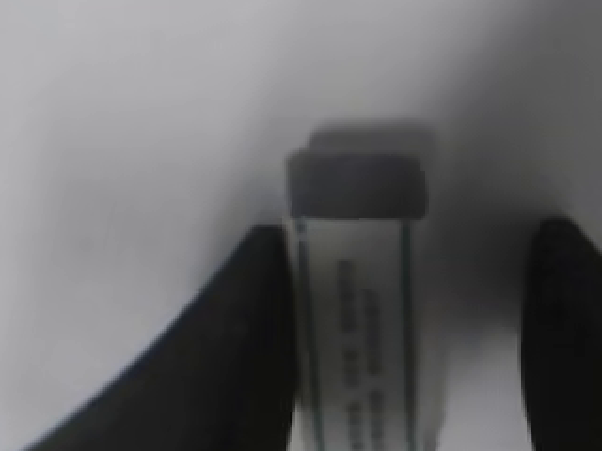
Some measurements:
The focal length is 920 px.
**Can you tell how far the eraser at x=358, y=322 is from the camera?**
4.1 inches

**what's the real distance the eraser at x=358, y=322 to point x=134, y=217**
1.2 inches

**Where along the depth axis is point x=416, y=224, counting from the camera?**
3.8 inches

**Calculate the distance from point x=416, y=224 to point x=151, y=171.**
1.3 inches

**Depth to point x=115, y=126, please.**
4.2 inches

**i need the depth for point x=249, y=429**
3.8 inches

